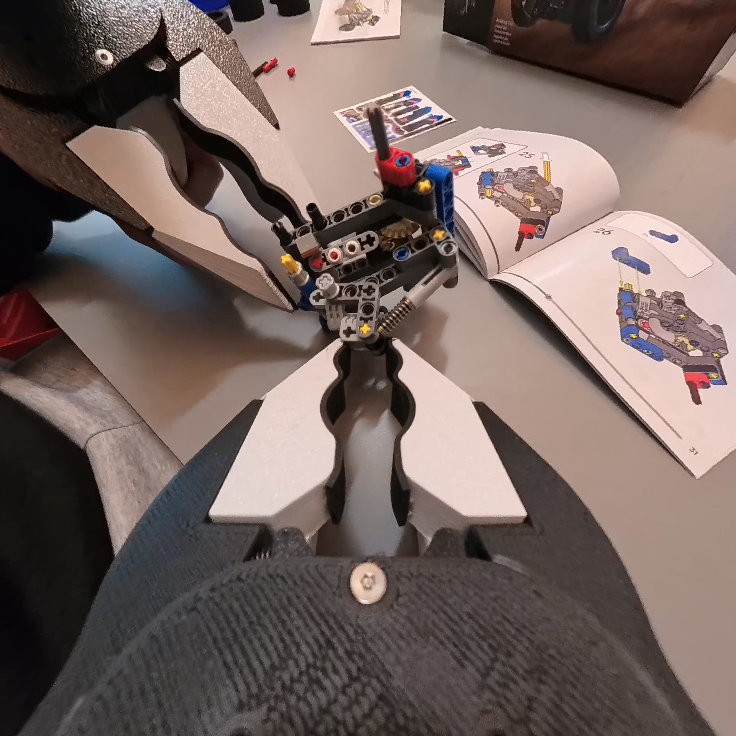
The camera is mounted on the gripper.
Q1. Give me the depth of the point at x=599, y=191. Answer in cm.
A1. Approx. 19.2 centimeters.

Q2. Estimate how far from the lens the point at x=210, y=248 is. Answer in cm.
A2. Approx. 13.4 centimeters.

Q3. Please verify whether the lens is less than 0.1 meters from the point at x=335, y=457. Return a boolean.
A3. True

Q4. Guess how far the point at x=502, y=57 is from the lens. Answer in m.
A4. Approx. 0.314 meters.

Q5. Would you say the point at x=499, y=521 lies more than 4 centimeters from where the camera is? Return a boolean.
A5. True

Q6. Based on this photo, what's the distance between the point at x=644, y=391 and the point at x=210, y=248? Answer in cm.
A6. Approx. 20.8 centimeters.

